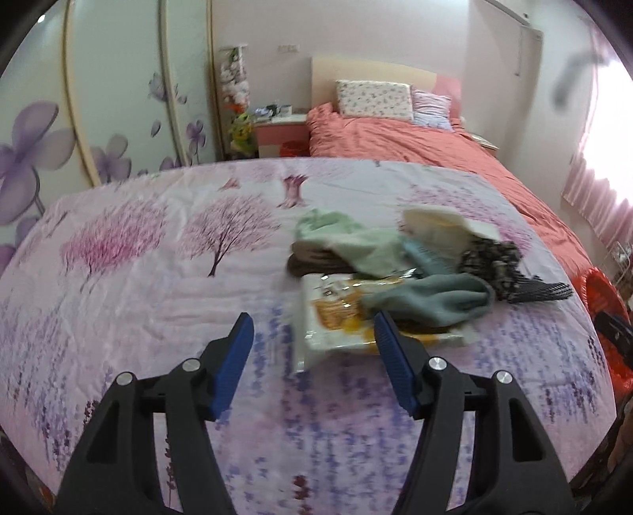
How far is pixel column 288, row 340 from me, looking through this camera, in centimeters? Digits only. 18
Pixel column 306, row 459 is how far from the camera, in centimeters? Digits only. 12
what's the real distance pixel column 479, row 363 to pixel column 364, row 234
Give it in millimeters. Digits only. 164
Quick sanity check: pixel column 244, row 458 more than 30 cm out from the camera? No
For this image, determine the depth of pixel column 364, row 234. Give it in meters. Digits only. 0.23
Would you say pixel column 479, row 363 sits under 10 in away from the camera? Yes
